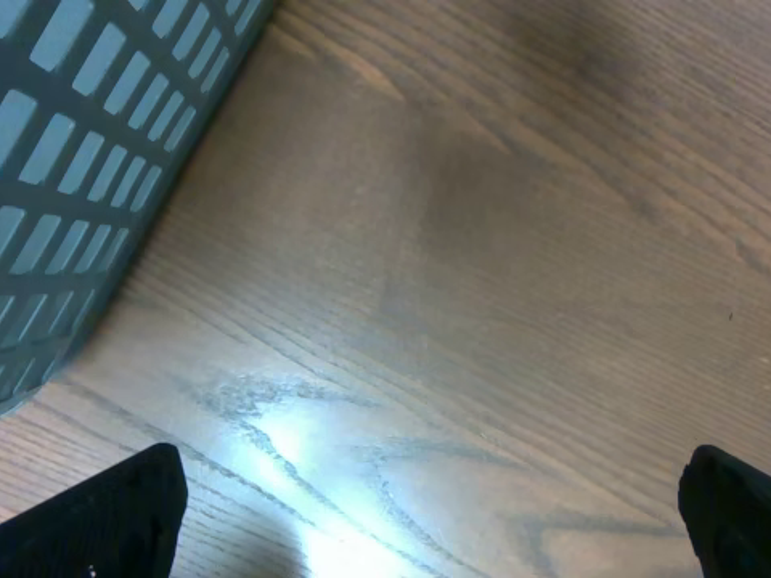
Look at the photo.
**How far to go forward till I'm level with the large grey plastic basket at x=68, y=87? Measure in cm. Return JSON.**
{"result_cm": 11.8}

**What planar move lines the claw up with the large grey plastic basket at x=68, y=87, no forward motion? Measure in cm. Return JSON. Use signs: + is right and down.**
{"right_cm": -12.3, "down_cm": -5.7}

